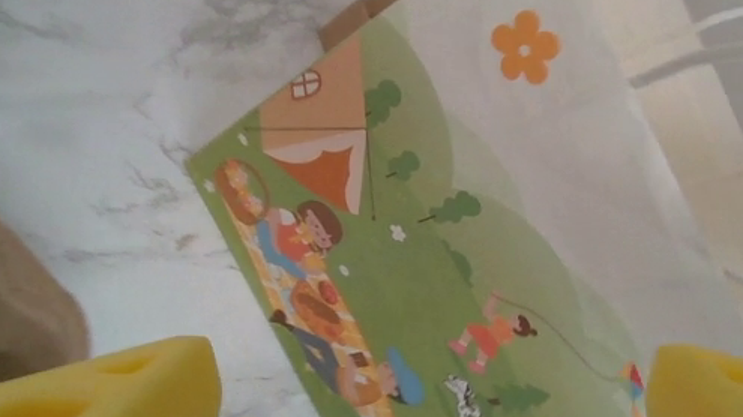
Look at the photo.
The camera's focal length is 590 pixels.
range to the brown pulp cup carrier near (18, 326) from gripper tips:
21.1 cm
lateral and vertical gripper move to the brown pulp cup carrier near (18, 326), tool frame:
left 16.4 cm; down 8.7 cm
